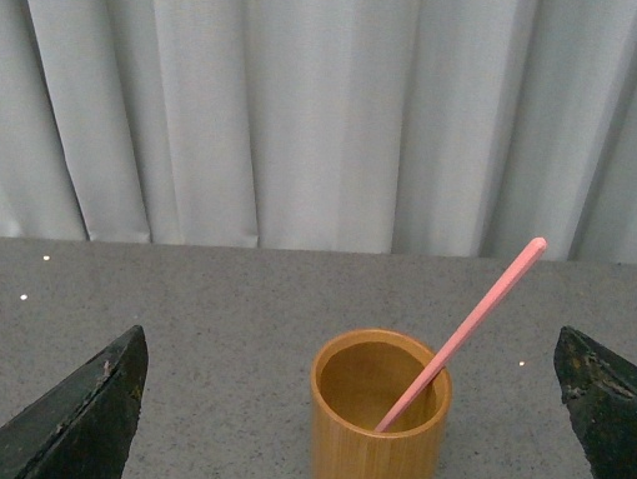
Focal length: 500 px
Range to the point at (465, 140)? Round it. Tell me briefly.
Somewhere near 57 cm.

How far into the scene is the point at (444, 380), counting from the camera? Round it. Tell me briefly.
Estimated at 30 cm.

The point at (50, 304) is less than 30 cm from camera, true?
No

What's the range from the camera to the point at (128, 359)? Round it. Tell me briefly.
That's 9 cm.

The point at (367, 289) from the point at (465, 140), distance? Round it. Tell me briefly.
They're about 20 cm apart.

Say the depth of the point at (566, 159). Round it. Tell me briefly.
About 58 cm from the camera.

the point at (180, 155) further than 24 cm from cam
Yes

Estimate, in the real 3D scene, the distance from the point at (444, 380) to the point at (180, 155). Round it. Tell me briefly.
Roughly 39 cm in a straight line.

